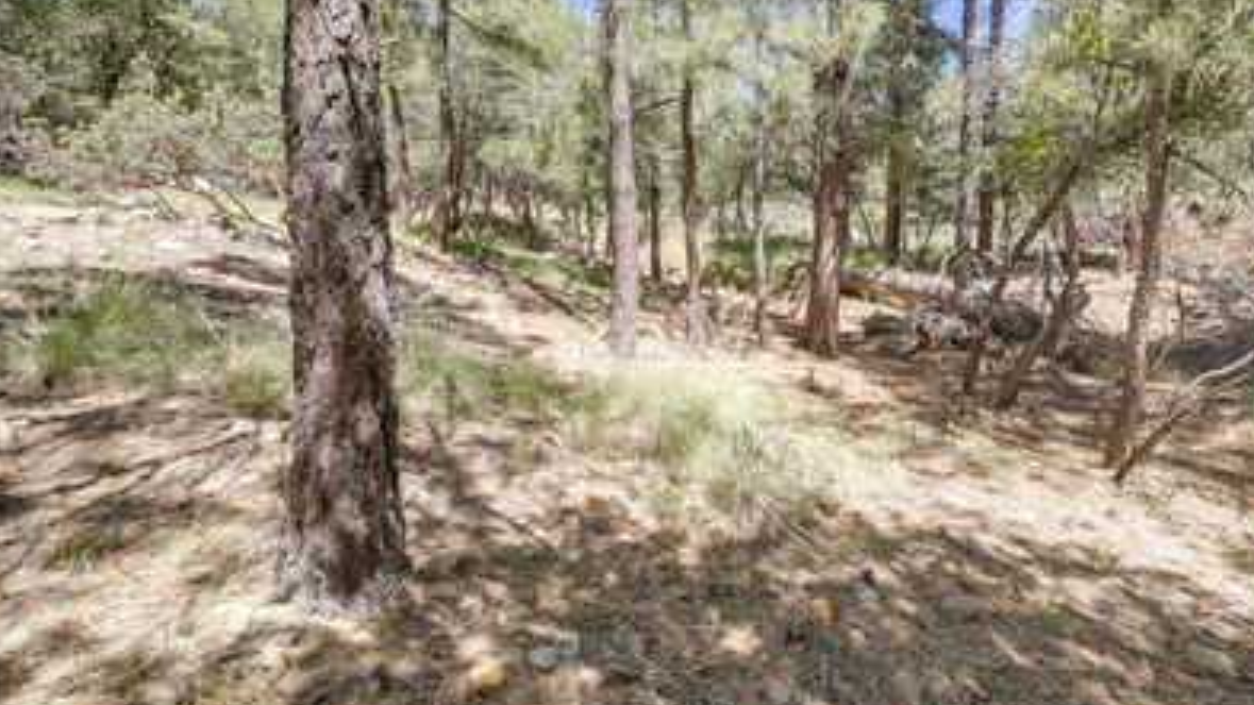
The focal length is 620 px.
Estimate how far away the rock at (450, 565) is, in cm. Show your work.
Endpoints: (416, 570), (477, 557)
True span ~ 21.2 cm
Span in pixels = sqrt((477 - 416)**2 + (570 - 557)**2) = 62 px
Distance = focal length * true span / span in pixels = 620 * 21.2 / 62 = 212.0 cm
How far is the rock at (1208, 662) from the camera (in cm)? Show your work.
Endpoints: (1184, 655), (1238, 669)
True span ~ 20.0 cm
Span in pixels = sqrt((1238 - 1184)**2 + (669 - 655)**2) = 56 px
Distance = focal length * true span / span in pixels = 620 * 20.0 / 56 = 221.4 cm
